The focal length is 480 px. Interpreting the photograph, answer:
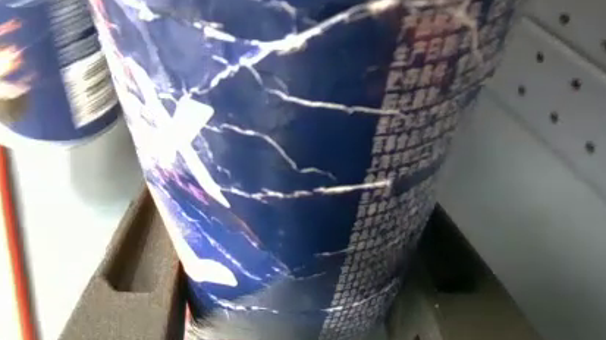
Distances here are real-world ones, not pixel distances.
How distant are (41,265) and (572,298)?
0.872ft

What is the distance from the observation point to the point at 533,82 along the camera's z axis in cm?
30.0

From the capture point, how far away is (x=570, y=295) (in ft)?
0.85

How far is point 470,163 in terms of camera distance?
308 millimetres

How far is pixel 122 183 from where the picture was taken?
0.26 metres

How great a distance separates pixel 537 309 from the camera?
252 mm

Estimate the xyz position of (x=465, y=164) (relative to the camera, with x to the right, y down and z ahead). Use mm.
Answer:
(98, -3, 306)

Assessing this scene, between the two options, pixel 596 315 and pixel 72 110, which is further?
pixel 596 315

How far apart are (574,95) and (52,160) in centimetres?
29.4

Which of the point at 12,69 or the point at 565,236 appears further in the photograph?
the point at 565,236

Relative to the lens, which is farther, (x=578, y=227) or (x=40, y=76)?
(x=578, y=227)

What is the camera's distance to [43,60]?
17.6 cm

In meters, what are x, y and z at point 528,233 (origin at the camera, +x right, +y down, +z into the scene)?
(0.123, 0.035, 0.279)

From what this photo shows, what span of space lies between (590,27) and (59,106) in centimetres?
26.1

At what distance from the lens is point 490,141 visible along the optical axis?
32.1 cm

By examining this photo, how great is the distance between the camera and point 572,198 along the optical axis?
0.962 feet

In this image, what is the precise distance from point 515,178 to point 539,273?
6.3 centimetres

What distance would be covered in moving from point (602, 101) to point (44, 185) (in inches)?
11.86

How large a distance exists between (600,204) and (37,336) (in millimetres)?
300

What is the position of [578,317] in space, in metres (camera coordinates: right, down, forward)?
(0.134, 0.072, 0.252)

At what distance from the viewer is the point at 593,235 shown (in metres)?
0.28
